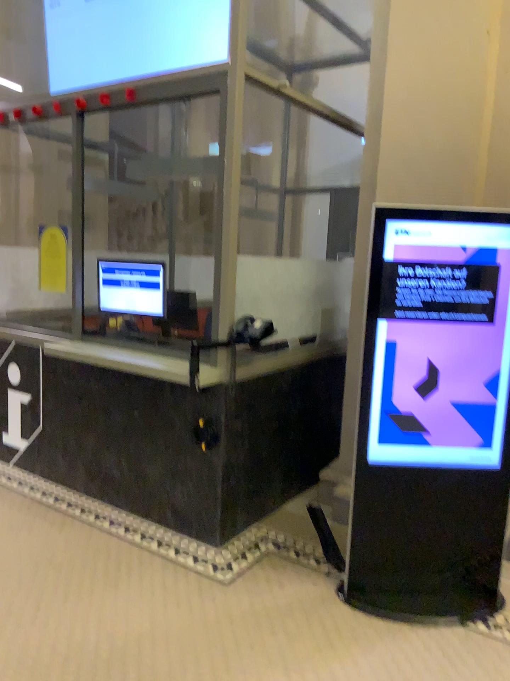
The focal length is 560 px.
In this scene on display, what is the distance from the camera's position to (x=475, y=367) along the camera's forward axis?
2.59 meters

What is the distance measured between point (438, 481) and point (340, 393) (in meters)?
1.15

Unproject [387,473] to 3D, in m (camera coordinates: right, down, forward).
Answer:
(0.62, 0.65, 2.63)

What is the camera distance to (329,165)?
13.1ft

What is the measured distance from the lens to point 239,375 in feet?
9.70

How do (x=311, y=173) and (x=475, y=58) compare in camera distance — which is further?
(x=311, y=173)

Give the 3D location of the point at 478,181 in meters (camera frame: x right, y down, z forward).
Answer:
(1.17, -0.79, 2.94)

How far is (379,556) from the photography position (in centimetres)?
263

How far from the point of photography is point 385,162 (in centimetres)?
317

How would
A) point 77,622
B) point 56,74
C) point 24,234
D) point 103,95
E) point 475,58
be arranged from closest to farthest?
1. point 77,622
2. point 475,58
3. point 103,95
4. point 56,74
5. point 24,234

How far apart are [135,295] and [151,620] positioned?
1.94 m

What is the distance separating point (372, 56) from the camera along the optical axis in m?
3.08

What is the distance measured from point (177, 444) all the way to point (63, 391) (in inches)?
40.5

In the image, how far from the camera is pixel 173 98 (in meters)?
3.09

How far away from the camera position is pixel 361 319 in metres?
2.62

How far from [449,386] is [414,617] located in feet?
3.44

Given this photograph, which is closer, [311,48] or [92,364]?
[92,364]

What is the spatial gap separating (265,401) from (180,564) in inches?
38.8

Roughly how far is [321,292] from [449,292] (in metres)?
1.49

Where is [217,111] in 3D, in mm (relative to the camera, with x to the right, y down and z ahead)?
(-192, -1172, 2994)

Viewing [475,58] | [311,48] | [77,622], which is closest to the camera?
[77,622]

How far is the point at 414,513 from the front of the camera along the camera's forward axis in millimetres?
2611

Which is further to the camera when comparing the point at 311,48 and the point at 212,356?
the point at 311,48
